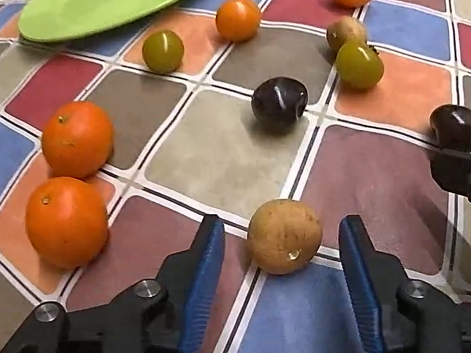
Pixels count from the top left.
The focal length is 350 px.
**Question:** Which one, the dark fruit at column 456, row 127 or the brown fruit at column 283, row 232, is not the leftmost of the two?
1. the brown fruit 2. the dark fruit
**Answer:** 2. the dark fruit

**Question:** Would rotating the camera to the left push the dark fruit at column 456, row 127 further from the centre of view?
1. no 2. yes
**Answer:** 2. yes

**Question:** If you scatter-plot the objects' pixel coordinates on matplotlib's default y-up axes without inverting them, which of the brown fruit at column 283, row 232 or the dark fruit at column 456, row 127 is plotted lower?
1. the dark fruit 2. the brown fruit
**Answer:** 1. the dark fruit

